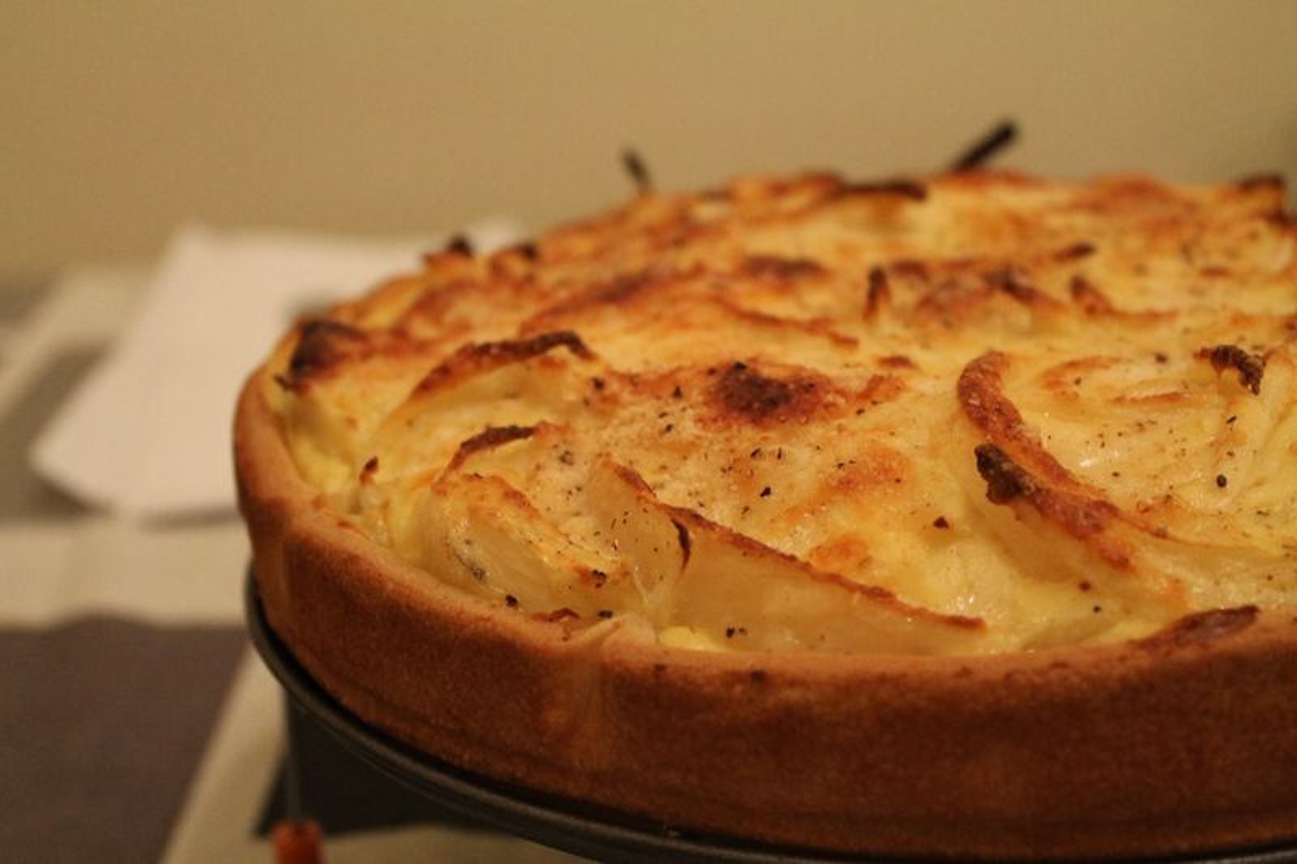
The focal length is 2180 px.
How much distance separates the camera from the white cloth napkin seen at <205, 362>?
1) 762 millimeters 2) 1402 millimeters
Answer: 1
